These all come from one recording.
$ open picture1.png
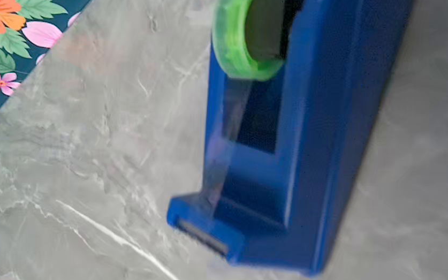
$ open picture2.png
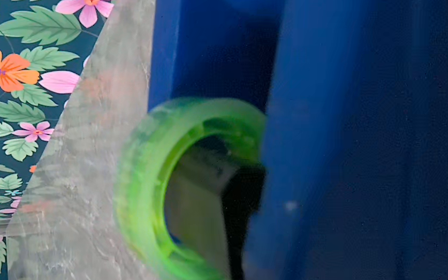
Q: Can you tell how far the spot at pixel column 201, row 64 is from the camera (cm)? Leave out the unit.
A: 8.6
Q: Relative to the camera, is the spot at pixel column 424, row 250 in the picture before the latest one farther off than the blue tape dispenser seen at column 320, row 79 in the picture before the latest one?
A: yes
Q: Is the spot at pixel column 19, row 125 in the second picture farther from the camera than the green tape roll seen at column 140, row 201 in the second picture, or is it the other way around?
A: spot at pixel column 19, row 125 in the second picture
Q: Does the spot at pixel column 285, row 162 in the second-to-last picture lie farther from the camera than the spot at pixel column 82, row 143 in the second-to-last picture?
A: no
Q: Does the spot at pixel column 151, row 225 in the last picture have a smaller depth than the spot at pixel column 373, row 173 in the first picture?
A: yes
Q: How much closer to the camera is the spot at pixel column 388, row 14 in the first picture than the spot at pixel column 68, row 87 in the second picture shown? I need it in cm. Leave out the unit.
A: 23.2
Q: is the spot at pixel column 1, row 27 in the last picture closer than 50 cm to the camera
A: yes
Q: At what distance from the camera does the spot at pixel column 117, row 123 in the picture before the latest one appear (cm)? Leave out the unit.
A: 30.9
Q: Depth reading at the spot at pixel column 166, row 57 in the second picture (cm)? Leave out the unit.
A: 8.4
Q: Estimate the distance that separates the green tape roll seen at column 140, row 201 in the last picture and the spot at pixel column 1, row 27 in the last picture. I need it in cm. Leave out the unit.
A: 31.2
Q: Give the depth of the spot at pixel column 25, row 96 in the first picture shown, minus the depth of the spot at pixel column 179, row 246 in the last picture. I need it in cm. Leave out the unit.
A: 36.4
